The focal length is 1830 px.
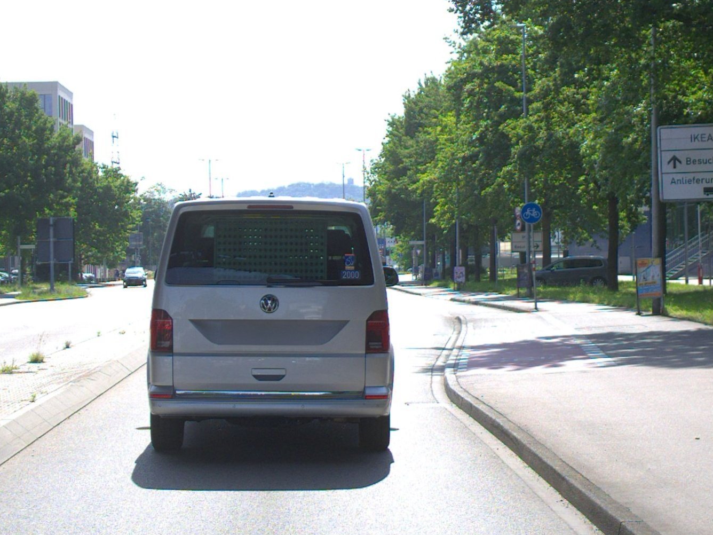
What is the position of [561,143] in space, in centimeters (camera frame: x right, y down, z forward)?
(718, -433, 6440)

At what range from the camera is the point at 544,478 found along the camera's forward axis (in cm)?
1281

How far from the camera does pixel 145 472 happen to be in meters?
13.0

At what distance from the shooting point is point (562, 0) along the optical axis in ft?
110

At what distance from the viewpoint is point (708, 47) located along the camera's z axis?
122 ft

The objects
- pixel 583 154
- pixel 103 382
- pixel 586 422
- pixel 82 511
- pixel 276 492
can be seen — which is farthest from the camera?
pixel 583 154

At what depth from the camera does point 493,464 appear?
1349 cm

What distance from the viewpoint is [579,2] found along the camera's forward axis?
37357mm

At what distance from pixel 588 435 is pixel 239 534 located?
501 cm

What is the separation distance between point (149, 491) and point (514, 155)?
62.6 meters

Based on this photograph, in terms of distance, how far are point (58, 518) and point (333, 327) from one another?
9.30ft

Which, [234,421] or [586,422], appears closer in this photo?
[234,421]

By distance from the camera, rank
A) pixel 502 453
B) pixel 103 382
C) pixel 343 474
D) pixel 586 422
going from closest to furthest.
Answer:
pixel 343 474, pixel 502 453, pixel 586 422, pixel 103 382

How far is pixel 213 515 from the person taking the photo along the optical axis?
10.8 metres

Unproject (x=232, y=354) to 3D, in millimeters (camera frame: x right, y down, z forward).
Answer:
(-865, 608, 12774)

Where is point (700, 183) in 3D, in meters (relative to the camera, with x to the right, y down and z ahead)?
(6.42, -1.56, 34.28)

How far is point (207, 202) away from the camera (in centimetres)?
1290

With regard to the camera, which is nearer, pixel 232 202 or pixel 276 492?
pixel 276 492

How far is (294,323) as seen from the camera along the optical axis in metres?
12.8

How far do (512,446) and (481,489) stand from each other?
257cm

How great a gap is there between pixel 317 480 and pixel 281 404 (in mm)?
582

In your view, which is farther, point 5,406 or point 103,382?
point 103,382

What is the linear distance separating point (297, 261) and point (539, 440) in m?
2.67
